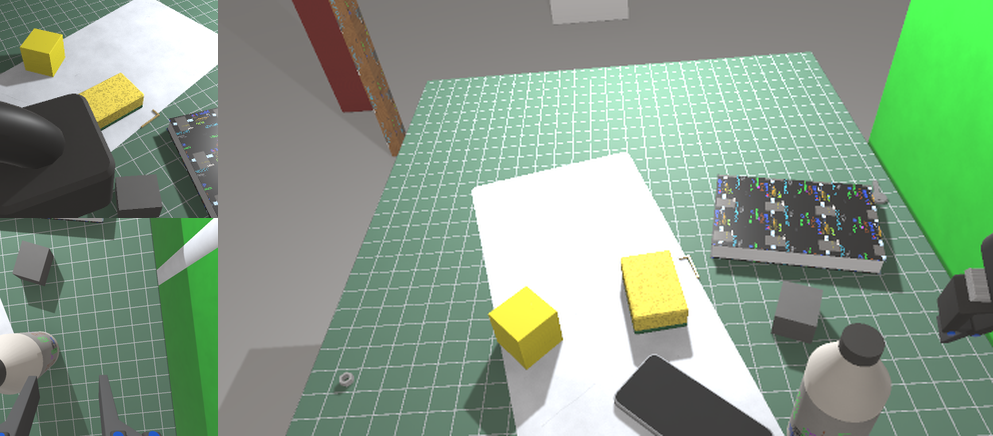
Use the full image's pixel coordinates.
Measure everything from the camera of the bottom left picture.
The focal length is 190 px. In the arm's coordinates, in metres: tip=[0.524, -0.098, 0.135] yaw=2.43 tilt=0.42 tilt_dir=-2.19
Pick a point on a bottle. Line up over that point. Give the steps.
Bottle: pixel (10, 363)
Spot straight below the gripper: (83, 351)
Offset right in the picture ~ -0.058 m
Offset up in the picture ~ 0.009 m (measured in the arm's xy plane; from this camera angle, the point appears below the landing spot)
Picture right, in the arm's axes = (cos(yaw), sin(yaw)) = (cos(2.43), sin(2.43)) = (-0.757, 0.653)
Picture up, in the arm's axes = (-sin(yaw), cos(yaw)) = (-0.653, -0.757)
Move = offset right * picture right + offset up * picture up = -0.058 * (-0.757, 0.653) + 0.009 * (-0.653, -0.757) = (0.038, -0.045) m
New position = tip + move = (0.524, -0.098) + (0.038, -0.045) = (0.562, -0.143) m
Length of the move = sqrt(0.038**2 + (-0.045)**2) = 0.059 m
Lined up before the move (within 0.02 m)? 0.059 >= 0.02, so no
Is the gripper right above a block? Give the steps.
Block: pixel (33, 263)
Spot straight below the gripper: (83, 351)
Offset right in the picture ~ -0.071 m
Offset up in the picture ~ 0.136 m
Picture right, in the arm's axes = (cos(yaw), sin(yaw)) = (cos(2.43), sin(2.43)) = (-0.757, 0.653)
Picture up, in the arm's axes = (-sin(yaw), cos(yaw)) = (-0.653, -0.757)
Move = offset right * picture right + offset up * picture up = -0.071 * (-0.757, 0.653) + 0.136 * (-0.653, -0.757) = (-0.035, -0.149) m
New position = tip + move = (0.524, -0.098) + (-0.035, -0.149) = (0.489, -0.247) m
Length of the move = sqrt((-0.035)**2 + (-0.149)**2) = 0.153 m
Lined up (within 0.02 m)? 0.153 >= 0.02, so no
